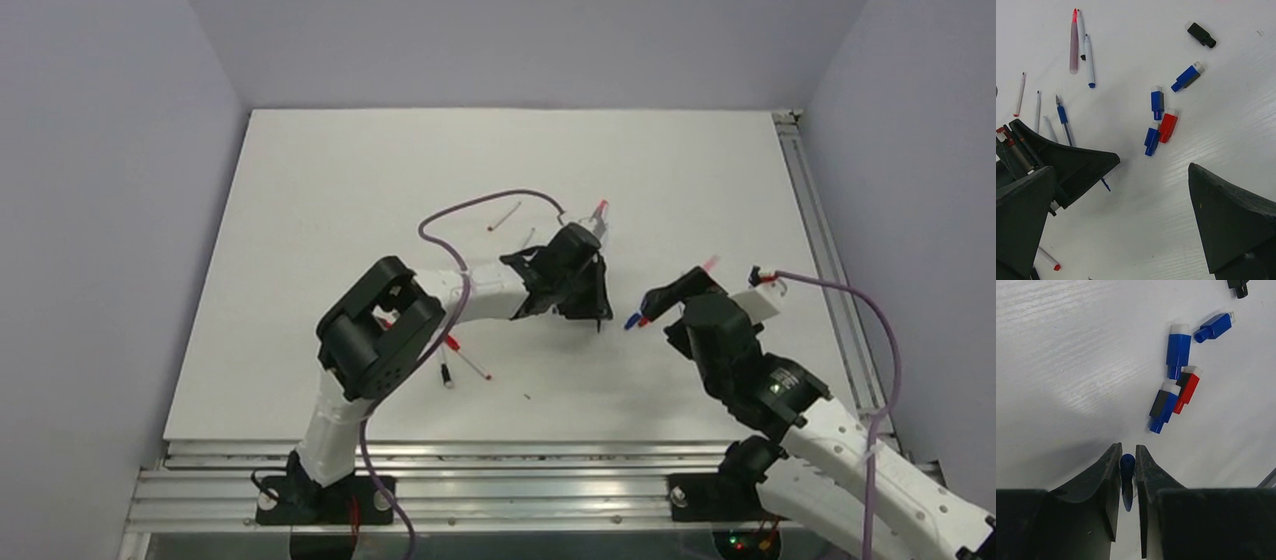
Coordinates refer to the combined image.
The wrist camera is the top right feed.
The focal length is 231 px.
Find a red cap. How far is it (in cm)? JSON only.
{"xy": [1168, 125], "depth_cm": 26.1}
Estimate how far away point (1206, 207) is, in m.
0.115
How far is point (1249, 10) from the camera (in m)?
0.230
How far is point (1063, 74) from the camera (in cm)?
38.2
